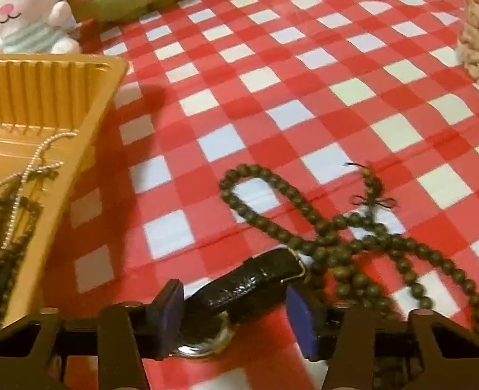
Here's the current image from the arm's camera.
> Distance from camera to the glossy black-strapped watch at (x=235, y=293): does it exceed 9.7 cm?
yes
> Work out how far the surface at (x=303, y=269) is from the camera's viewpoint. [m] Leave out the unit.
0.171
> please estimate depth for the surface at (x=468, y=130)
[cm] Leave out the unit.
23.4
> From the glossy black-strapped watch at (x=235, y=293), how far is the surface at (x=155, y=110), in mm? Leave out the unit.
202
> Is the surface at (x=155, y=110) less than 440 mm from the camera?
yes
